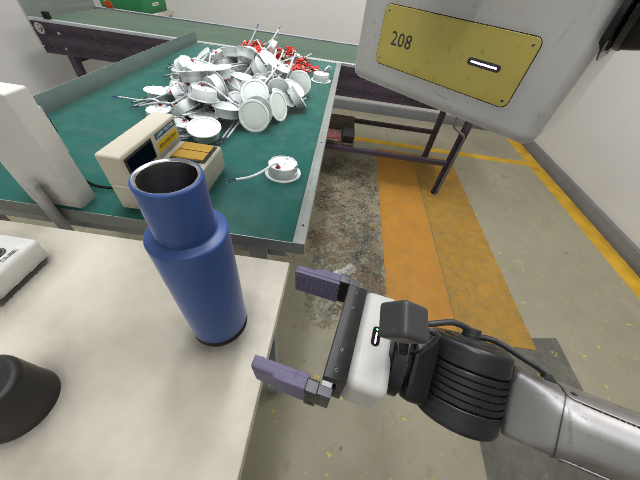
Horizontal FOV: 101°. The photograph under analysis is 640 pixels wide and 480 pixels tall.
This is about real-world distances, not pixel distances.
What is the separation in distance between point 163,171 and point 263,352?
0.265 m

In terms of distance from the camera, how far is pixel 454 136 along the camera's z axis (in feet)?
9.108

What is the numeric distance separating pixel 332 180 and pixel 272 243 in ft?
5.099

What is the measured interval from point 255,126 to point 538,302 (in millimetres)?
1634

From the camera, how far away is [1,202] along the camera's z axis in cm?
52.3

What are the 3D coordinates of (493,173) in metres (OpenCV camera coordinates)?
(1.516, -0.581, 2.320)

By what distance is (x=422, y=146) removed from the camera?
100.05 inches

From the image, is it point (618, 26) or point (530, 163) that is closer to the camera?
point (618, 26)

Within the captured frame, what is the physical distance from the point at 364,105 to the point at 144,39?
2095 millimetres

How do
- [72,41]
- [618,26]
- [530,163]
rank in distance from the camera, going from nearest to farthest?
[618,26] → [72,41] → [530,163]

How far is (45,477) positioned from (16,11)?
262.9 cm

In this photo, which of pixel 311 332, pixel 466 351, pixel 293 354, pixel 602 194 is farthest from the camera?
pixel 602 194

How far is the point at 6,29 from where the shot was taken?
5.178 feet

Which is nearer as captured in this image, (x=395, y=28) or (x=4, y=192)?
(x=395, y=28)

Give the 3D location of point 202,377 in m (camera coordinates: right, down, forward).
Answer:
(-0.151, 0.177, 0.342)

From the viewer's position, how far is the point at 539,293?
1.454m

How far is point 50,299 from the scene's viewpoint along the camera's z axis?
0.392 m

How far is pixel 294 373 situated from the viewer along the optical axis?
0.225 m

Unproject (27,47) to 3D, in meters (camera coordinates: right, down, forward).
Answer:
(-1.867, -1.229, 1.694)

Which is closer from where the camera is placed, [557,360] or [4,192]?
[4,192]

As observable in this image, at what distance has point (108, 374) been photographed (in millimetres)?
334

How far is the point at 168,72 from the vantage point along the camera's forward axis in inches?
42.96

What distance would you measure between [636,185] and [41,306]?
282.5 centimetres
